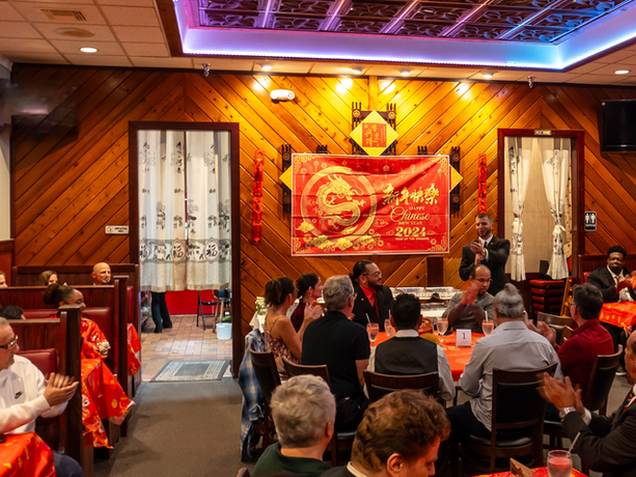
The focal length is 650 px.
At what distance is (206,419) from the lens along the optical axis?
5971 millimetres

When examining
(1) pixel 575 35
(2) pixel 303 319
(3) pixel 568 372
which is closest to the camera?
(3) pixel 568 372

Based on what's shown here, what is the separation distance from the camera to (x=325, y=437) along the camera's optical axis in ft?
7.87

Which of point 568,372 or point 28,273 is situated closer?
point 568,372

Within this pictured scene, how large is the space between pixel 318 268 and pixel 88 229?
2712mm

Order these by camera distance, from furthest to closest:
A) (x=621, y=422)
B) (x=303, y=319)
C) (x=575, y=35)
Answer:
1. (x=575, y=35)
2. (x=303, y=319)
3. (x=621, y=422)

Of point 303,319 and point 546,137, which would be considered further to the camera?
point 546,137

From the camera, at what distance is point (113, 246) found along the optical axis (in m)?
7.84

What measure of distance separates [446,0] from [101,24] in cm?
319

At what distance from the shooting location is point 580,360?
407cm

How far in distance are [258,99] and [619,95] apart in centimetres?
498

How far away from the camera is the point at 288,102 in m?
7.96

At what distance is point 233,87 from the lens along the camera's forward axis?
7.87 metres

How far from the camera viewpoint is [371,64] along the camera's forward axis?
751 cm

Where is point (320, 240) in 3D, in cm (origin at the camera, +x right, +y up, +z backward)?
(4, -1, -805)

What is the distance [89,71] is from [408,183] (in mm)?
4005

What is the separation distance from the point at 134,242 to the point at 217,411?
258cm

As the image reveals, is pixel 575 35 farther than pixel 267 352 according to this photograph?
Yes

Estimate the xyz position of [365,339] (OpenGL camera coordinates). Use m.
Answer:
(0.31, -0.65, -4.18)

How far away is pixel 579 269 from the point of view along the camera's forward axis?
27.3ft

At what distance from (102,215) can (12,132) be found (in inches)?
53.0

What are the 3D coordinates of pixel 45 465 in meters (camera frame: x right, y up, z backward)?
(-1.22, -1.01, -3.07)

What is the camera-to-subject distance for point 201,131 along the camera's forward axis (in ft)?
26.0
